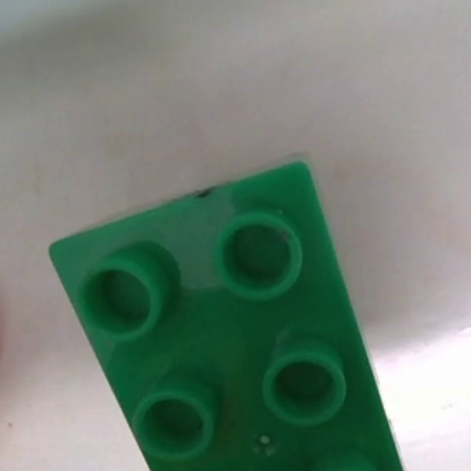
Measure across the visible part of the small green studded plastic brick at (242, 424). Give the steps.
Real span ≈ 3.0 cm
Opposite edges: (145, 456), (375, 382)
Span in pixels = sqrt((375 - 145)^2 + (456 - 382)^2) = 242 px
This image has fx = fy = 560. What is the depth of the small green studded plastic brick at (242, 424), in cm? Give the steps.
Distance = focal length * real span / span in pixels = 560 * 3.0 / 242 = 6.9 cm
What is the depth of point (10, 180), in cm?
11.3
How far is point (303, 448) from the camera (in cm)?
7.1
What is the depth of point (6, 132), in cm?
11.0
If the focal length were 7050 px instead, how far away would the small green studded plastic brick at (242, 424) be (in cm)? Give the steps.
Distance = focal length * real span / span in pixels = 7050 * 3.0 / 242 = 87.4 cm
